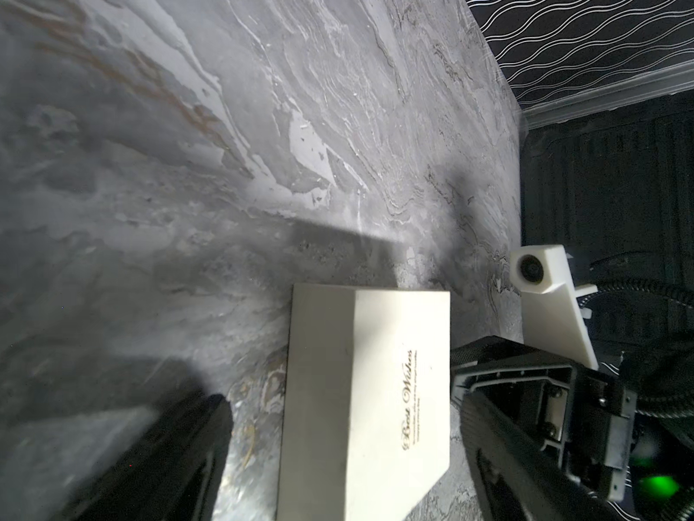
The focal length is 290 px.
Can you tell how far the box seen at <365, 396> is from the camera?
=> 11.3 centimetres
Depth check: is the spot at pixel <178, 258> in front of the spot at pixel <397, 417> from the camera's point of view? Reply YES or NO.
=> YES
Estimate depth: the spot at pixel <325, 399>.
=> 11.3 centimetres
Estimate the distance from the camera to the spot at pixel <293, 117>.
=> 12.8 centimetres
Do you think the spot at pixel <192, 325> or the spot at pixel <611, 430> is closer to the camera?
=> the spot at pixel <192, 325>
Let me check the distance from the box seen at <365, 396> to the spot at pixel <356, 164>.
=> 11.0 centimetres
